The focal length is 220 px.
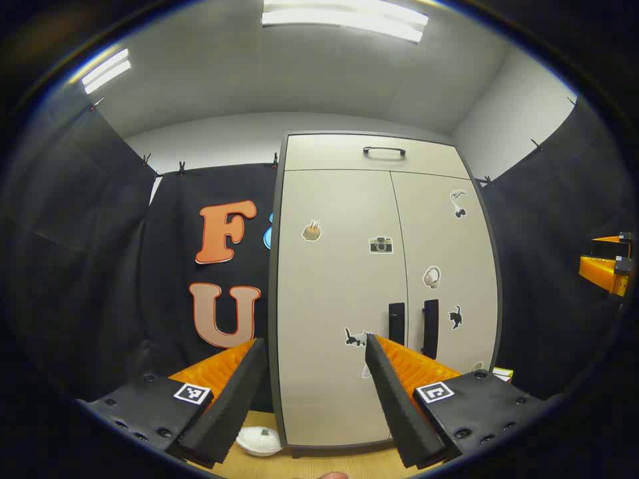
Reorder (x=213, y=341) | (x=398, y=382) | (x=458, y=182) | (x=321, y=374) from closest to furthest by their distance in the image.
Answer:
(x=398, y=382) → (x=321, y=374) → (x=458, y=182) → (x=213, y=341)

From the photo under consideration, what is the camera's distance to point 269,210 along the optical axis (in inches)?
37.20

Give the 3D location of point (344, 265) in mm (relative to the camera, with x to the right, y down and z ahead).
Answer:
(50, 60, 420)

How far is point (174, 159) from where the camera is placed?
6.762 ft

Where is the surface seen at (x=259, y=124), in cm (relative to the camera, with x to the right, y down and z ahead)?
(-77.6, -173.0, 233.9)

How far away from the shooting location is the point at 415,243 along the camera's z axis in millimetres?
431

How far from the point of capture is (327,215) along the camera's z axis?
0.462 m

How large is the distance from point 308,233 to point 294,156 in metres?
0.260

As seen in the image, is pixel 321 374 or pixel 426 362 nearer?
pixel 426 362

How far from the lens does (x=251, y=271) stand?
83.1 centimetres

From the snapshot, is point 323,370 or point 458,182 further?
point 458,182

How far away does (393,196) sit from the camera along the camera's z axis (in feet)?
1.569

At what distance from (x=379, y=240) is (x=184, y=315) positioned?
88.9 cm

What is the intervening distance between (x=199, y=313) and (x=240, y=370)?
0.878m

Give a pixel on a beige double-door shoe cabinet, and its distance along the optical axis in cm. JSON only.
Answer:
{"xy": [381, 266], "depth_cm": 41.7}

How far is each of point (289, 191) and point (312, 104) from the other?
2.670 meters

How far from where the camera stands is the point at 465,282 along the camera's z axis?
38.9 cm

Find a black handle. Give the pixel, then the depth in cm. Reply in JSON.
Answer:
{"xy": [385, 149], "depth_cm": 54.1}

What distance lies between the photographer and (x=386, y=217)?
457 mm
